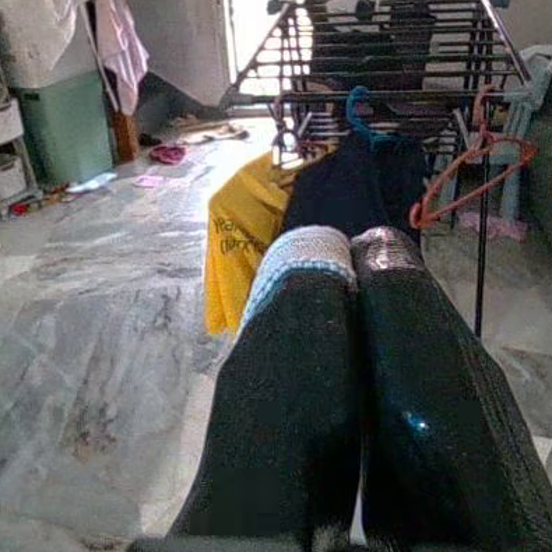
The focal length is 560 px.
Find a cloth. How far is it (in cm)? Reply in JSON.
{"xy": [246, 208], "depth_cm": 98.4}
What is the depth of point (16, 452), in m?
1.38
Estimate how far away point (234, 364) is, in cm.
6.5
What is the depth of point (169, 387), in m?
1.52
